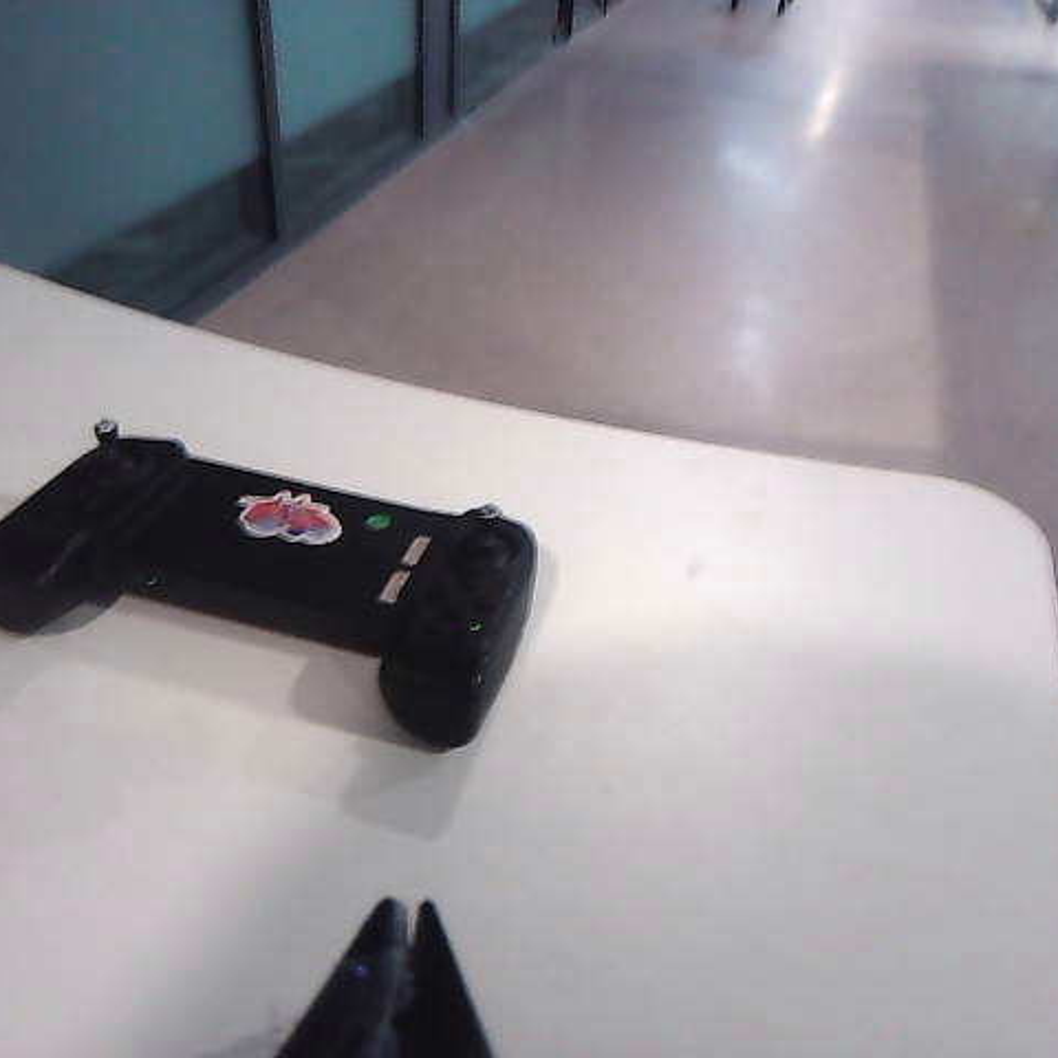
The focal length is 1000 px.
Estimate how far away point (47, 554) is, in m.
0.398
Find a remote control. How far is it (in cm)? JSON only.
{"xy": [424, 589], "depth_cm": 39.4}
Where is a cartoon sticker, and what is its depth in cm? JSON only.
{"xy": [296, 519], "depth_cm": 44.3}
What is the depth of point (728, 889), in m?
0.340
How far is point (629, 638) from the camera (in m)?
0.433
